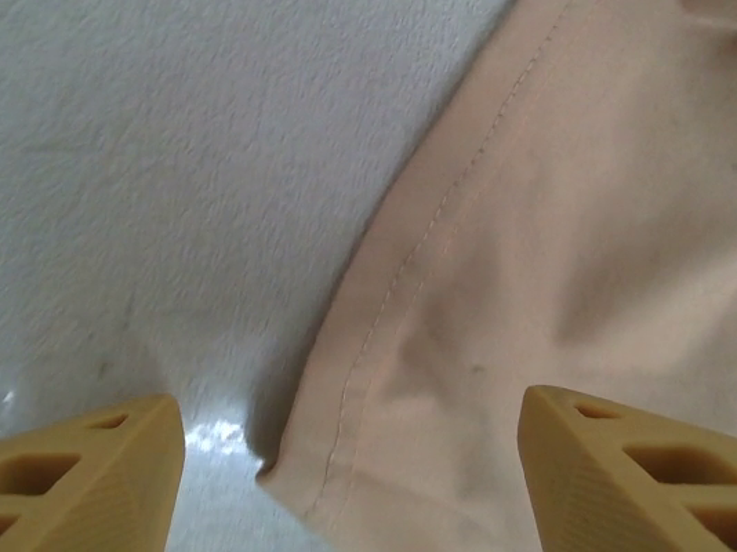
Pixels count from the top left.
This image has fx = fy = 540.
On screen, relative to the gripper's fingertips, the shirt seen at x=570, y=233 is higher.
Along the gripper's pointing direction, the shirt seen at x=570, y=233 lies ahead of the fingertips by 3.9 centimeters.
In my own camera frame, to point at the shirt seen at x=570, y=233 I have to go up.
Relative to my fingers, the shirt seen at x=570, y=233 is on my right.
